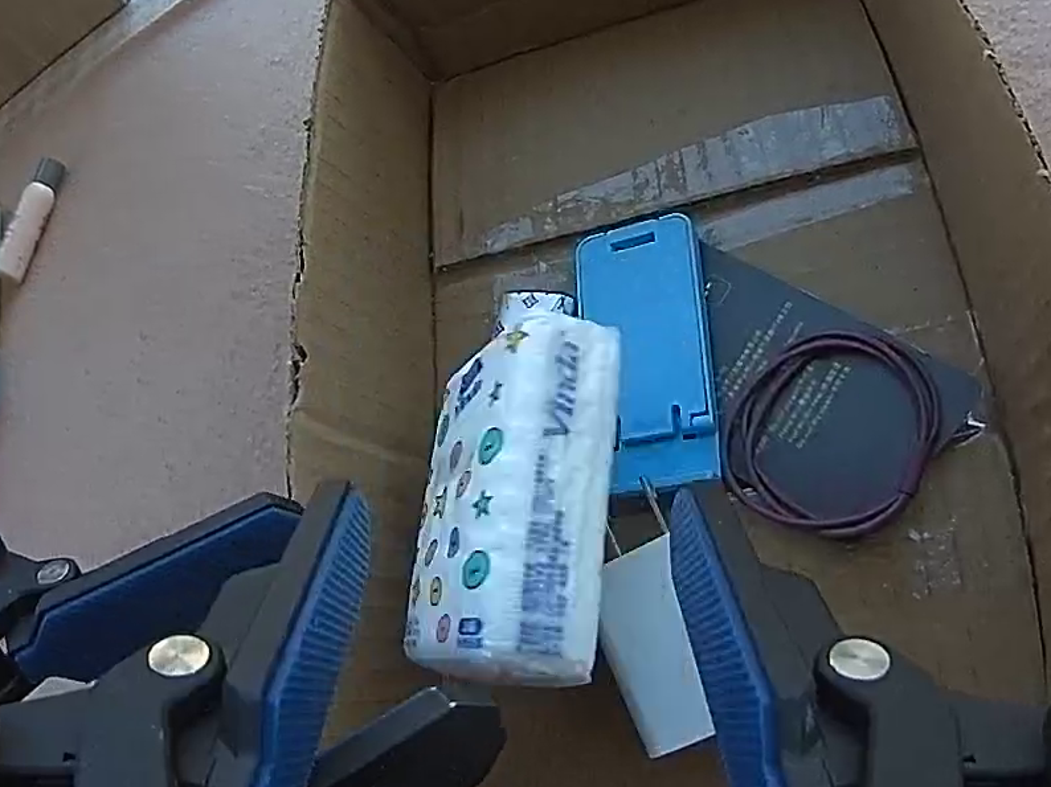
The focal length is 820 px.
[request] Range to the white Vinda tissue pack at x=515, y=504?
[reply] approx. 15.8 centimeters
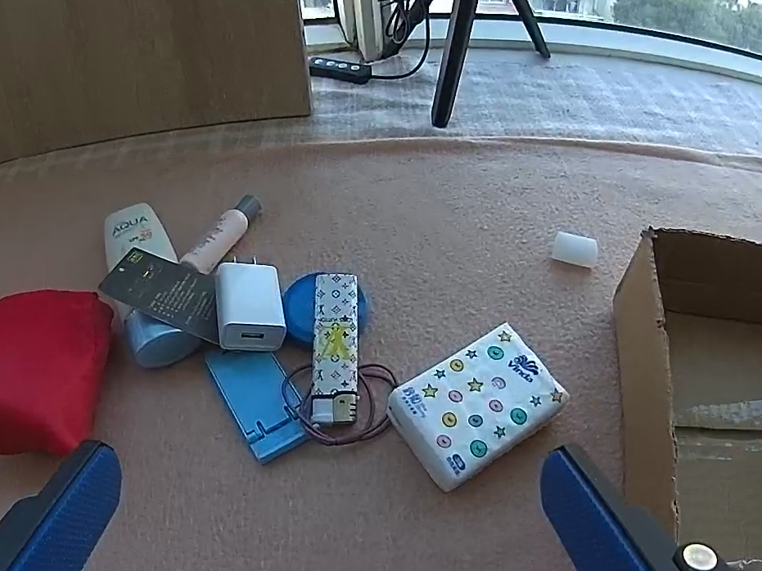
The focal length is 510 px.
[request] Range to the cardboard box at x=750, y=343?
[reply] approx. 24.0 centimeters
